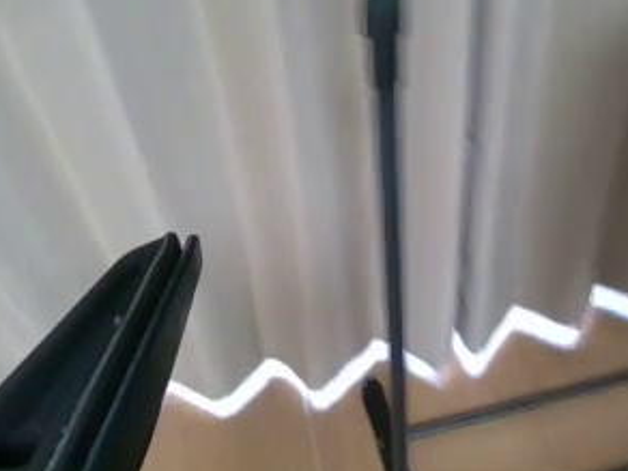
point (254,95) observed depth = 86 centimetres
point (562,422) observed depth = 115 centimetres
point (506,459) observed depth = 112 centimetres
point (420,274) observed depth = 109 centimetres
point (29,186) observed depth = 91 centimetres
point (76,63) observed depth = 77 centimetres
